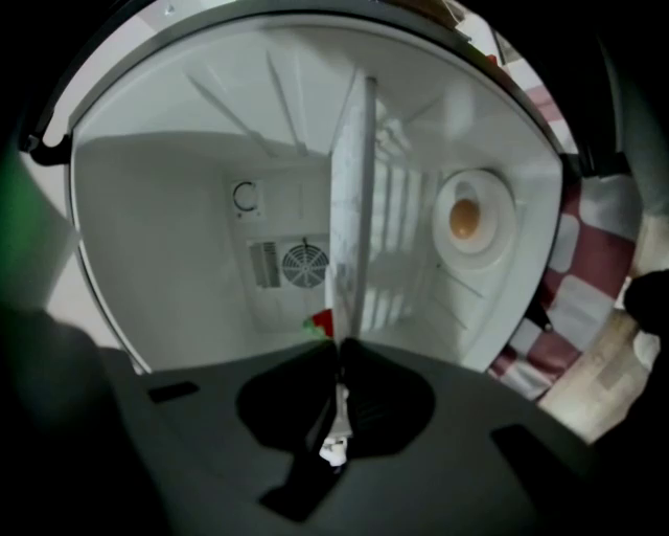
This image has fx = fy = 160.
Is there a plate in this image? Yes.
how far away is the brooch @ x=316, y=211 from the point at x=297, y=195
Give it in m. No brooch in this image.
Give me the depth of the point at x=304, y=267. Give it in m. 0.265 m.
